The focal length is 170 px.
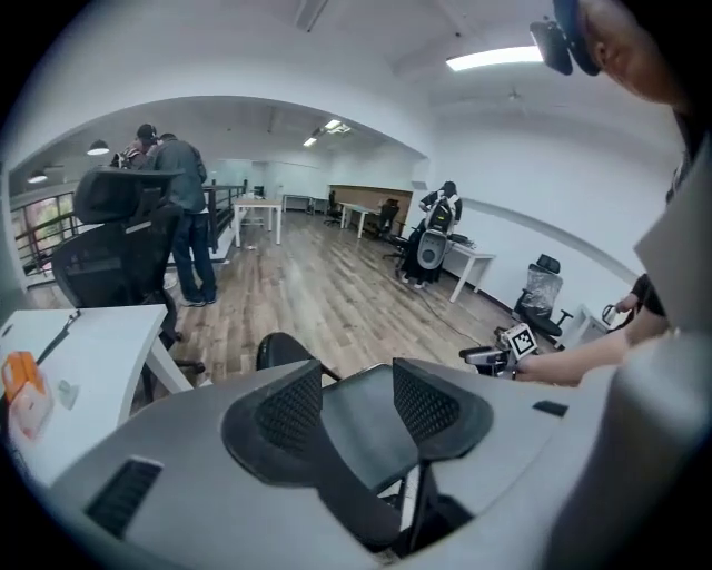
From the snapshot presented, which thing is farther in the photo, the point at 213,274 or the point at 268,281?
the point at 268,281

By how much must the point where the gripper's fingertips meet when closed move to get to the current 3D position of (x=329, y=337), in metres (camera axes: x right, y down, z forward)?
(-0.205, 0.408, 1.158)

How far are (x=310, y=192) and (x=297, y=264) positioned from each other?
5.067 m

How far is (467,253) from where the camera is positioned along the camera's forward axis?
1.864 meters

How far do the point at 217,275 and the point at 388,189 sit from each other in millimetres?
4185

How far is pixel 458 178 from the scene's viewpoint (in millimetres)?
2466

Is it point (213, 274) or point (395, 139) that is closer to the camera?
point (213, 274)

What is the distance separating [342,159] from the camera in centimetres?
549.7

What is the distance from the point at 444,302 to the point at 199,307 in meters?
2.756

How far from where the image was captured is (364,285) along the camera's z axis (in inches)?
83.36

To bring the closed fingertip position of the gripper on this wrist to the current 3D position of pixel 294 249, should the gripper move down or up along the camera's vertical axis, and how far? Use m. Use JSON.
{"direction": "up", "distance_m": 0.565}

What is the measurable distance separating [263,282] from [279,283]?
0.191 meters

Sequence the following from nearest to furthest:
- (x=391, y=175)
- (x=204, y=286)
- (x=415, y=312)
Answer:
(x=204, y=286) → (x=415, y=312) → (x=391, y=175)

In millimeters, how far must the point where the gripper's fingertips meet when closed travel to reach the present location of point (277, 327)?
1333

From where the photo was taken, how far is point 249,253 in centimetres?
234.7

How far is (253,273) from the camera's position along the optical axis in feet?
6.143

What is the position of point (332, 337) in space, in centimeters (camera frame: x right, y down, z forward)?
(-18.0, 46.2, 127.1)

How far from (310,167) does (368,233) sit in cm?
364.1

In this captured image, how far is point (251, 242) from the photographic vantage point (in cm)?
279.3

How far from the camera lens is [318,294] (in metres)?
1.761

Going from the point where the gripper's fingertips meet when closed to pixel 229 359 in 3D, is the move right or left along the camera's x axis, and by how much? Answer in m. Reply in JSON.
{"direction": "left", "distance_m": 0.834}

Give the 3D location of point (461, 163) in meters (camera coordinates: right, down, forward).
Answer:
(1.903, -2.087, 2.349)

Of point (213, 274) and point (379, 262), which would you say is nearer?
point (213, 274)

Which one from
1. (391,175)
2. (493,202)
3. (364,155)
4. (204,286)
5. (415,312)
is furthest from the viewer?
(364,155)

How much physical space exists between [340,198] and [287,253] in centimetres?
430.4

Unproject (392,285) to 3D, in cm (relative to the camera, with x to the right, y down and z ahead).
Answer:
(50.9, 8.4, 225.6)

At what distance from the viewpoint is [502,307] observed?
2210 mm
